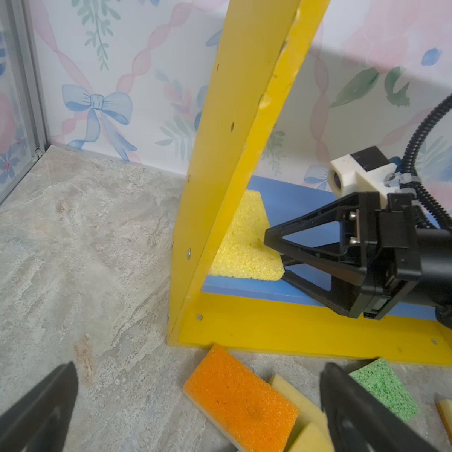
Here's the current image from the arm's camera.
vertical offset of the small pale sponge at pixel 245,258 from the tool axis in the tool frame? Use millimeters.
48 down
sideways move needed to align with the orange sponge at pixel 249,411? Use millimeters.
60 right
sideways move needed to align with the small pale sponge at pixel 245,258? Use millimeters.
51 right
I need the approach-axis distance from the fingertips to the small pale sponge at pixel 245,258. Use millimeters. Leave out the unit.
155
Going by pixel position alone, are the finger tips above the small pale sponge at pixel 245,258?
no
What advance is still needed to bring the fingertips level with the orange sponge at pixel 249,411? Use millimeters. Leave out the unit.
104
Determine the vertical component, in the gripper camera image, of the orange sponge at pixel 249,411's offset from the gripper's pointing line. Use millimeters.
201 down
